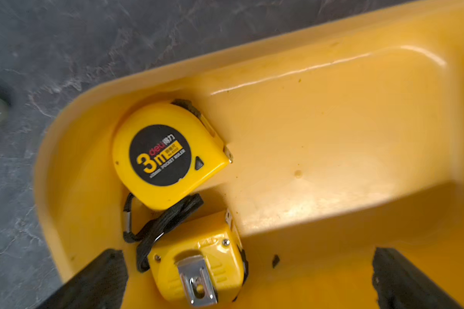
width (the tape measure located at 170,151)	2.3 in
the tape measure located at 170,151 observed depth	5.7 in
